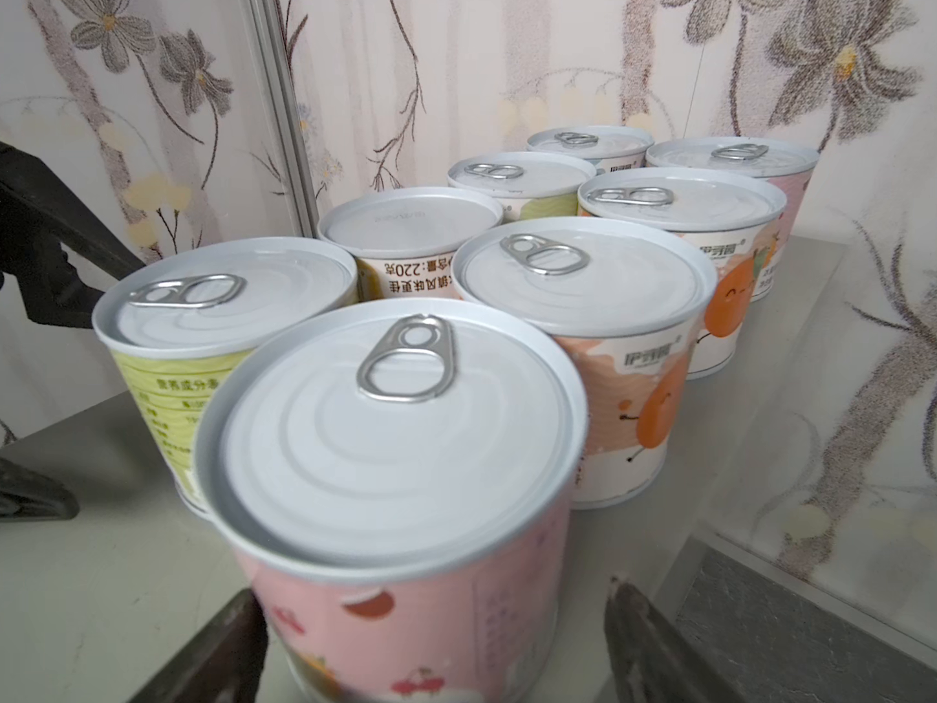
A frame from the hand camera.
Determine how far the end effector tips are from the pale-labelled tin @ [609, 283].
1) 17 centimeters
2) 30 centimeters
3) 9 centimeters
4) 5 centimeters
-> 3)
Determine how far the end effector tips are from the yellow can @ [187, 315].
1) 6 centimeters
2) 2 centimeters
3) 10 centimeters
4) 4 centimeters
-> 3)
Determine how far the end effector tips are from the pink-labelled can @ [389, 439].
1) 4 centimeters
2) 2 centimeters
3) 8 centimeters
-> 1)
